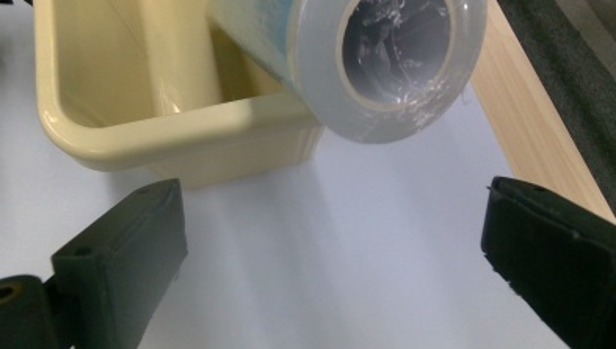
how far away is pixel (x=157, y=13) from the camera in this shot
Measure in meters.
0.352 meters
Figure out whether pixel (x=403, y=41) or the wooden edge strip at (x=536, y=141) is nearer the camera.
Pixel (x=403, y=41)
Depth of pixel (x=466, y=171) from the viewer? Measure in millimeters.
331 millimeters
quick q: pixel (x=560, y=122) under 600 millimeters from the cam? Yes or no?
Yes
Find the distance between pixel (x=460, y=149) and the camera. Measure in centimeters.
33.7 centimeters
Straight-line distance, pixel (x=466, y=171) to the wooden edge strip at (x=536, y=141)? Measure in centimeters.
10.6 centimeters
